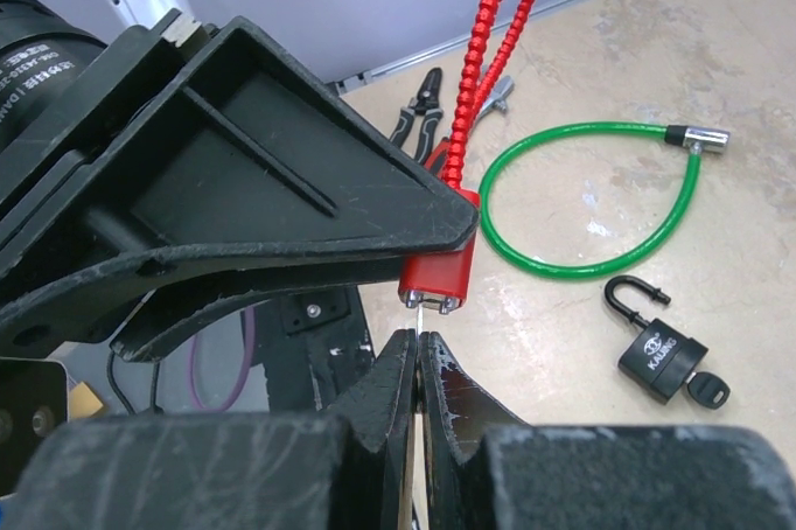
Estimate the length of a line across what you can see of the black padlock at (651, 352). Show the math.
True size ~ 5.5 cm
Edges: (625, 372), (679, 332)
Size in the image = sqrt((679 - 625)**2 + (372 - 332)**2) = 67 px
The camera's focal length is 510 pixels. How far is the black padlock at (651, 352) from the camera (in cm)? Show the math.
Distance from the camera = focal length * true size / size in the image = 510 * 5.5 / 67 = 41.9 cm
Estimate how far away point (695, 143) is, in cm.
51.0
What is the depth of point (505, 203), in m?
0.54
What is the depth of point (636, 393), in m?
0.42
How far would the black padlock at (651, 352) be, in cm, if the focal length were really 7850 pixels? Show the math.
Distance from the camera = focal length * true size / size in the image = 7850 * 5.5 / 67 = 644.4 cm
